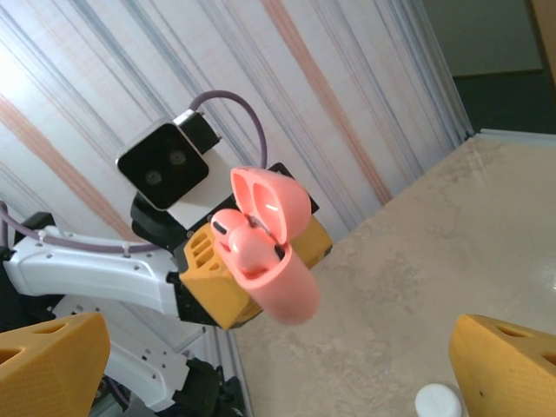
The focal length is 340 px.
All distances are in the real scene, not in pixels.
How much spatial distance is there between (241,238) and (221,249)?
3.3 cm

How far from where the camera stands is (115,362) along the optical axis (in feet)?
1.402

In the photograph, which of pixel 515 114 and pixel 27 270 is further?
pixel 515 114

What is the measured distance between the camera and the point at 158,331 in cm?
80.8

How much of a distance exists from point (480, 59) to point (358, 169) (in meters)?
2.689

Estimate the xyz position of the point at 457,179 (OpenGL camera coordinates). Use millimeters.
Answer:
(371, 59, -704)

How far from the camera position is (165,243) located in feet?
0.892

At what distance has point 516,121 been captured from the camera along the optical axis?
2.155 meters

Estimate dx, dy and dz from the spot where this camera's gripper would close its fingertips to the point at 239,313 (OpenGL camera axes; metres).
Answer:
(-0.018, -0.010, -0.052)

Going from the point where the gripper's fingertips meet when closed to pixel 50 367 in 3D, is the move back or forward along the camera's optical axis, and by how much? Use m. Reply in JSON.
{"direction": "back", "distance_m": 0.021}

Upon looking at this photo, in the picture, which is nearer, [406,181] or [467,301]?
[467,301]

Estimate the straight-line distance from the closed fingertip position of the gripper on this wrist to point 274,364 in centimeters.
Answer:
56.9

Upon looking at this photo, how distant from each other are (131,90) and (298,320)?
2.202ft

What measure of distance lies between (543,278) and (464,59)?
308.3 cm

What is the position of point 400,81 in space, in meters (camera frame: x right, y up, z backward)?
(0.279, 0.292, -0.781)

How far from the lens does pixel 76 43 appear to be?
61.4 centimetres

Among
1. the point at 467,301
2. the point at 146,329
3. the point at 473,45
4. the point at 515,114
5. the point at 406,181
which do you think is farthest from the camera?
the point at 473,45

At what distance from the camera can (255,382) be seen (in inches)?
23.56

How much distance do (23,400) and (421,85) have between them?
2.909 ft

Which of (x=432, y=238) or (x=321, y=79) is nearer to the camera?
(x=432, y=238)

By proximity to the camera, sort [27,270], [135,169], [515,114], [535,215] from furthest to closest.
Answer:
[515,114]
[535,215]
[27,270]
[135,169]

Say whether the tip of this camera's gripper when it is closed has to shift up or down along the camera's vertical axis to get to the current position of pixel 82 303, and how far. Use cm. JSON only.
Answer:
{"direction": "down", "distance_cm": 8.5}

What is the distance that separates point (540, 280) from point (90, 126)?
0.787m

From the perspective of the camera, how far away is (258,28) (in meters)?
0.678

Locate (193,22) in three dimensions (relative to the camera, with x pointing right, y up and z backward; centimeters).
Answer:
(-16.5, 35.7, -64.8)

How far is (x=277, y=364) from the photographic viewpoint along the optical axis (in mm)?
601

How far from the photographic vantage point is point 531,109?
215.0 centimetres
